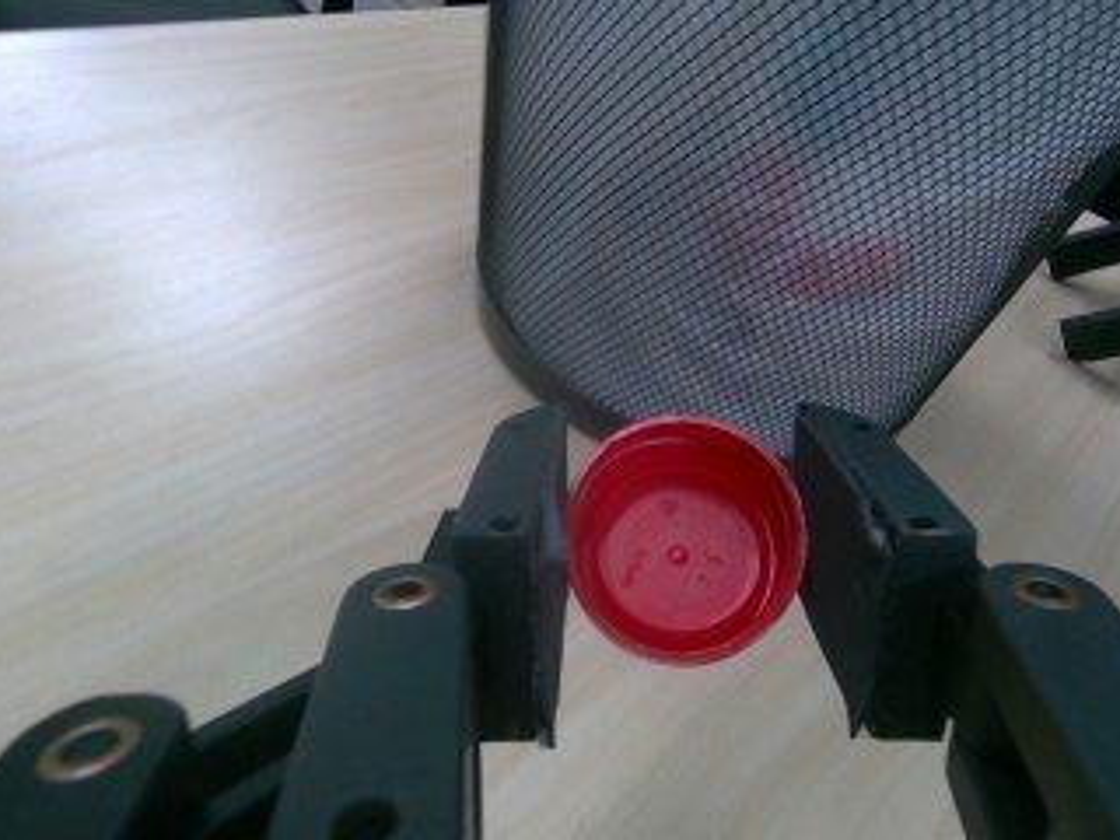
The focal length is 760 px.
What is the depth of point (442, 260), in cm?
30.9
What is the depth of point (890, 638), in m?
0.075
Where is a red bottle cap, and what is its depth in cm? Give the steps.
Position in the image: (684, 537)
Edge pixels: (687, 418), (687, 663)
Size in the image = 663 − 418 = 245 px
True size ≈ 2.9 cm
Depth = focal length × true size / size in the image = 760 × 2.9 / 245 = 9.0 cm
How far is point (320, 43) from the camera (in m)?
0.427
